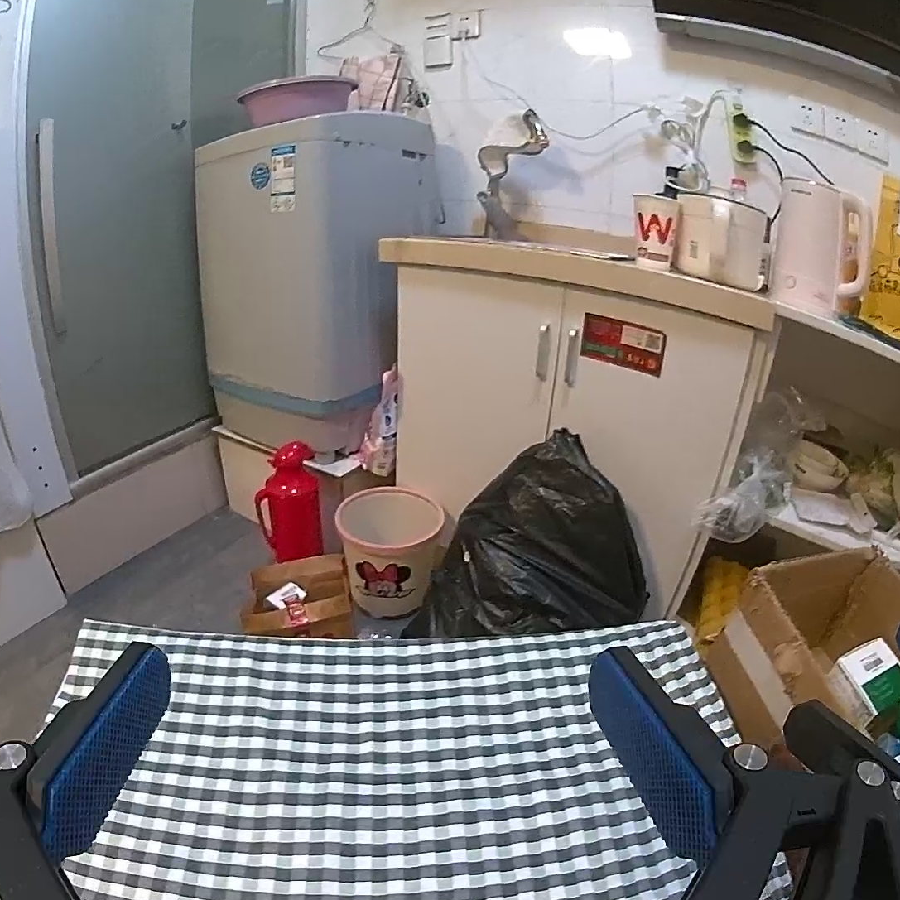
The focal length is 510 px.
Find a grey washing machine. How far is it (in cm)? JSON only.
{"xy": [306, 267], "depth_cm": 95.2}
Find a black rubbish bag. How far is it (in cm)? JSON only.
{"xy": [539, 539], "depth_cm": 85.8}
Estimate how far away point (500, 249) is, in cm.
79.6
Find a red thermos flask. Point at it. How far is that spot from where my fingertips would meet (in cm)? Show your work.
Where the fingertips would meet: at (377, 636), depth ≈ 13.1 cm
Red thermos flask: at (286, 502), depth ≈ 109.4 cm
Forward = object depth − fingertip depth = 109.4 − 13.1 = 96.3 cm
Right of the fingertips ≈ -19.9 cm
Down from the fingertips ≈ -3.6 cm
Distance = √(forward² + right² + down²) = √(96.3² + (-19.9)² + (-3.6)²) = 98.4 cm
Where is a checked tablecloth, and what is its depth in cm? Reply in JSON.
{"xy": [382, 764], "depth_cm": 33.1}
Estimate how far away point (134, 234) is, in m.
1.020
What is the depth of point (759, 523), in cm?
64.3
